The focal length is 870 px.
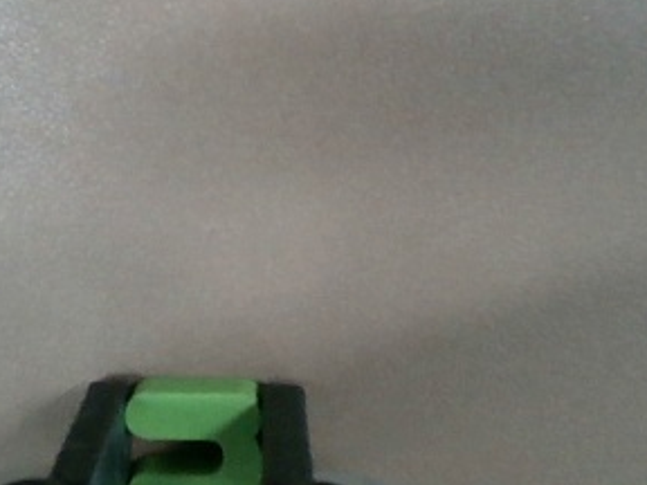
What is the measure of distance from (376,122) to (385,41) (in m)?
0.014

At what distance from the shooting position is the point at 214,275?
0.519ft

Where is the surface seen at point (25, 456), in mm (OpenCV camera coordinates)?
(-56, 40, 163)

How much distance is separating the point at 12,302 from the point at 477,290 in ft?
0.277

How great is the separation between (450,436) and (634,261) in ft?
0.150

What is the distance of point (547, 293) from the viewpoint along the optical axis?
16.2cm

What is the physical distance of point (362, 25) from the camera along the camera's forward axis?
151mm

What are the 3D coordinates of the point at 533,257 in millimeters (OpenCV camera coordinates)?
(37, 2, 161)

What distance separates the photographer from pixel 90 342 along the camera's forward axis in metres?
0.160

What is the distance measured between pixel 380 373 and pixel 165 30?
0.073 meters

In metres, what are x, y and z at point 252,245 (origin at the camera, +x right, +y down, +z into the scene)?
(-0.013, 0.000, 0.158)

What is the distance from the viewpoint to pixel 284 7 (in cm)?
14.9

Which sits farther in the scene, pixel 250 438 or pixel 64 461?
pixel 250 438

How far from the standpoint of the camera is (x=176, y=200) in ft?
0.509

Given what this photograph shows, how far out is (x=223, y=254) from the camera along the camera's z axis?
0.158 m

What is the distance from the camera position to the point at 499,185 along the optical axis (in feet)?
0.518

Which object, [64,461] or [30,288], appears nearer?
[64,461]

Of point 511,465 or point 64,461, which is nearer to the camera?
point 64,461

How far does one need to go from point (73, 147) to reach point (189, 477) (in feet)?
0.202

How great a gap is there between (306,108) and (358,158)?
13 millimetres

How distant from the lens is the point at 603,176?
0.520 feet
